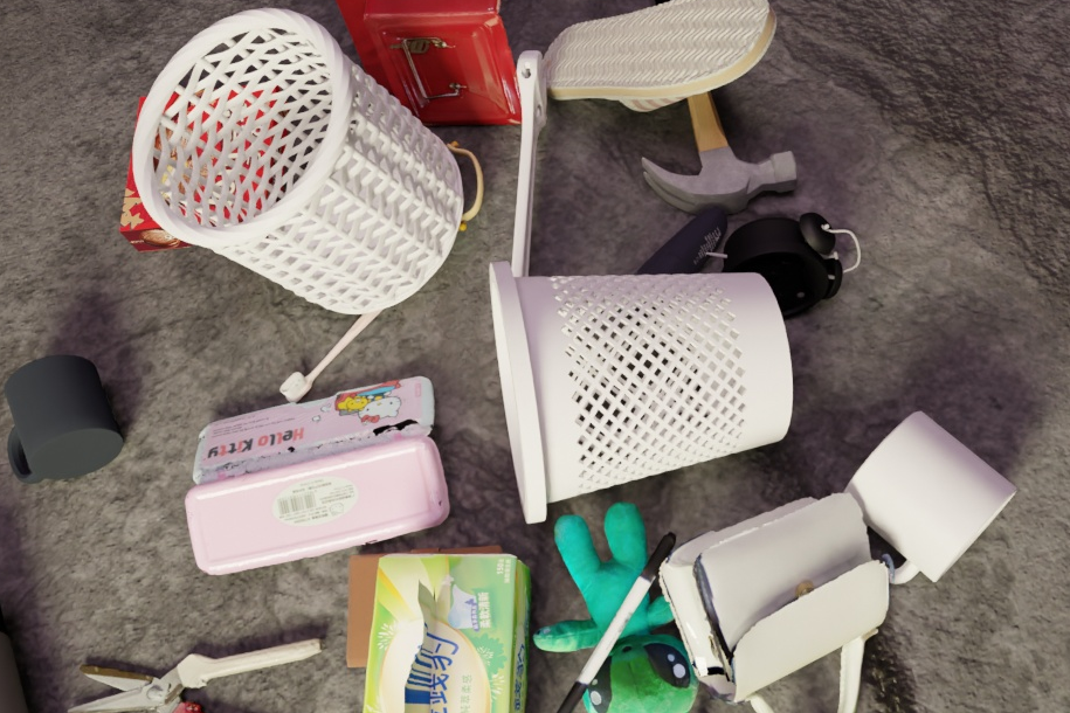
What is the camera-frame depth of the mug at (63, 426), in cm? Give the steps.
Opposite edges: (63, 354), (63, 479)
Physical size across the view ≈ 10.4 cm
Size in the image = 479 - 354 = 125 px
Focal length ≈ 1070 px
Distance from the camera = focal length * physical size / size in the image = 1070 * 10.4 / 125 = 89.0 cm
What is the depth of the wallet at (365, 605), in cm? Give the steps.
Opposite edges: (348, 667), (495, 545)
Physical size across the view ≈ 14.8 cm
Size in the image = sqrt((495 - 348)^2 + (667 - 545)^2) = 191 px
Distance from the camera = focal length * physical size / size in the image = 1070 * 14.8 / 191 = 82.9 cm
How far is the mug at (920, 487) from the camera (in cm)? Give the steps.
Opposite edges: (996, 470), (895, 583)
Physical size across the view ≈ 11.4 cm
Size in the image = sqrt((996 - 895)^2 + (583 - 470)^2) = 152 px
Distance from the camera = focal length * physical size / size in the image = 1070 * 11.4 / 152 = 80.2 cm
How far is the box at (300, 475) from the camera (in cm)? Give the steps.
Opposite edges: (184, 507), (438, 450)
Physical size across the view ≈ 20.9 cm
Size in the image = sqrt((438 - 184)^2 + (507 - 450)^2) = 260 px
Distance from the camera = focal length * physical size / size in the image = 1070 * 20.9 / 260 = 86.0 cm
